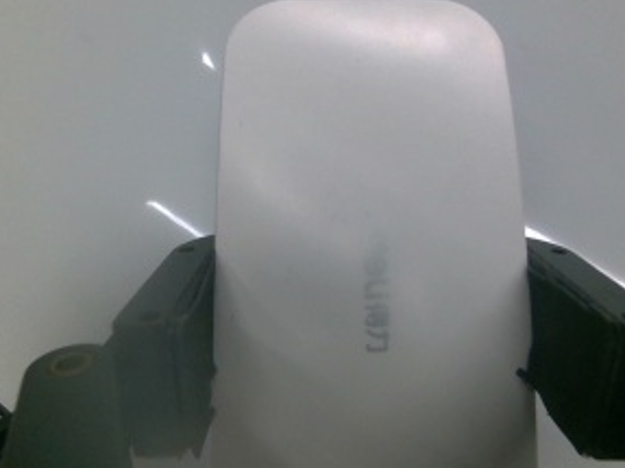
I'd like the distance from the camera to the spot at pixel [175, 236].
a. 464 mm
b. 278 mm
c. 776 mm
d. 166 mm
d
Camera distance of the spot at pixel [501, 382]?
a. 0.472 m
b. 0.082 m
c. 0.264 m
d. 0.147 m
b
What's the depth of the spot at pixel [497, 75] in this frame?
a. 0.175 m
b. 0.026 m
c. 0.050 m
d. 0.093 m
d
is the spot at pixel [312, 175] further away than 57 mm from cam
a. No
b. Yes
b
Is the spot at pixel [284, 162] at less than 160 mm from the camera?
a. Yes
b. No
a
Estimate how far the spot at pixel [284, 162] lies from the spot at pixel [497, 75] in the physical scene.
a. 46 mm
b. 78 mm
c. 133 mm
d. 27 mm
a
